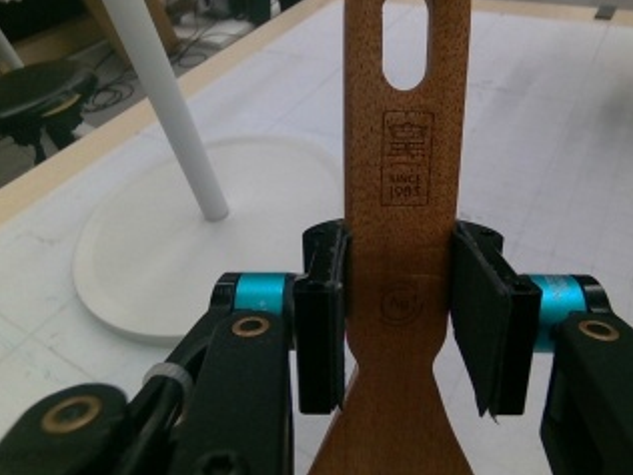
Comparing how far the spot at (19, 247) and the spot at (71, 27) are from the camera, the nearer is the spot at (19, 247).
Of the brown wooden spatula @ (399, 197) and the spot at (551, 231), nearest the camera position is the brown wooden spatula @ (399, 197).
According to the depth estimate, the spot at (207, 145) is 40 cm from the camera.
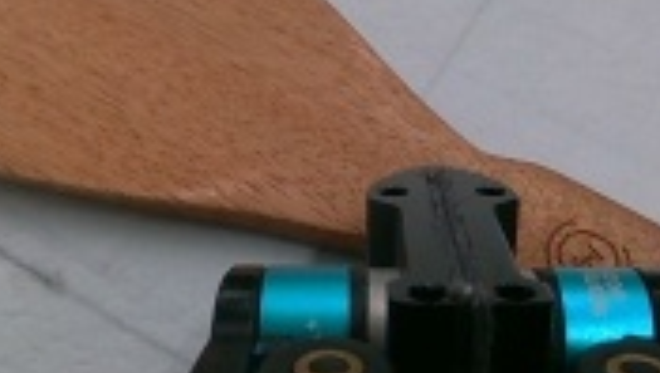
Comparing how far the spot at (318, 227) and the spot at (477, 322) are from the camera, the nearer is the spot at (477, 322).
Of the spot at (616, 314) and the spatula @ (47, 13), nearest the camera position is the spot at (616, 314).
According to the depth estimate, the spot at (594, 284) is 8 cm from the camera.
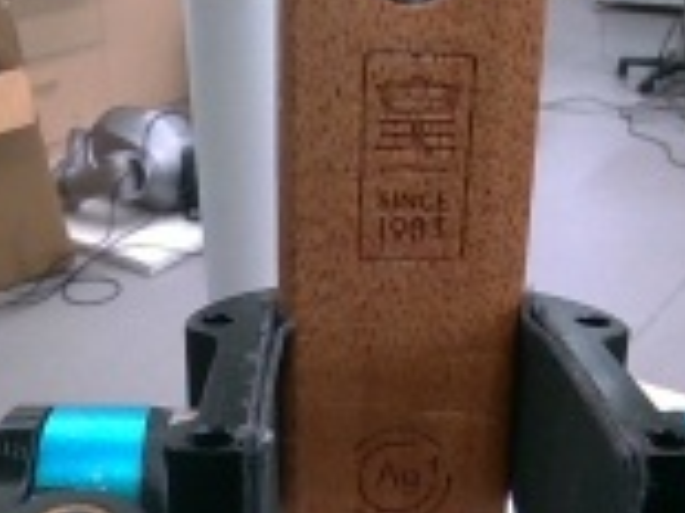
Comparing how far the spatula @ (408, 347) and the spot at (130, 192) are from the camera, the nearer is the spatula @ (408, 347).
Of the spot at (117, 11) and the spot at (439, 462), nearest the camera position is the spot at (439, 462).
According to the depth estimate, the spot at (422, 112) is 9 cm from the camera.
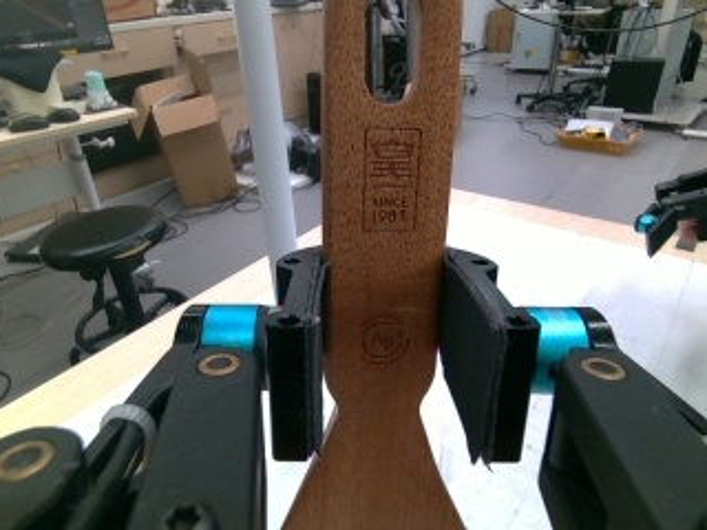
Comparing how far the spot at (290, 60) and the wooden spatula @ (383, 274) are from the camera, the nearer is the wooden spatula @ (383, 274).
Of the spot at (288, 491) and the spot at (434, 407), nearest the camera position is the spot at (288, 491).
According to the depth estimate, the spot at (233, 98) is 295 cm from the camera.
